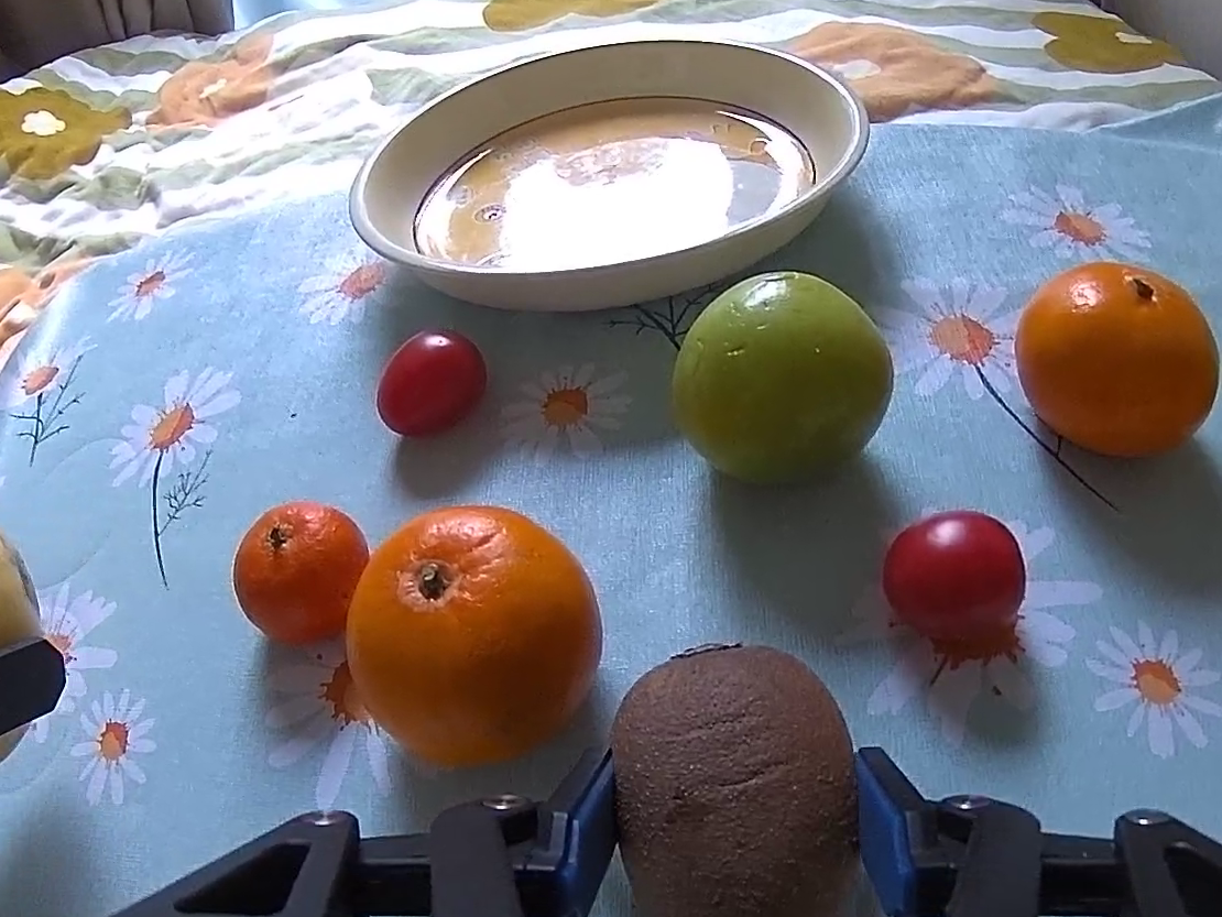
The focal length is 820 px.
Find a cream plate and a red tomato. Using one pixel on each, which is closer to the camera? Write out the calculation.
Cream plate: pixel (611, 269), depth ≈ 22.6 cm
Red tomato: pixel (955, 574), depth ≈ 17.7 cm
Depths: 17.7 < 22.6
Answer: red tomato
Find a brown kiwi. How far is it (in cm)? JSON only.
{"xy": [734, 819], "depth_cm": 12.0}
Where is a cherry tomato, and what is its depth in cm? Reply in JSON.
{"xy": [432, 397], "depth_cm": 22.5}
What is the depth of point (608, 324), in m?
0.26
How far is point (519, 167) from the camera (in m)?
0.31
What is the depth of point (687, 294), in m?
0.27
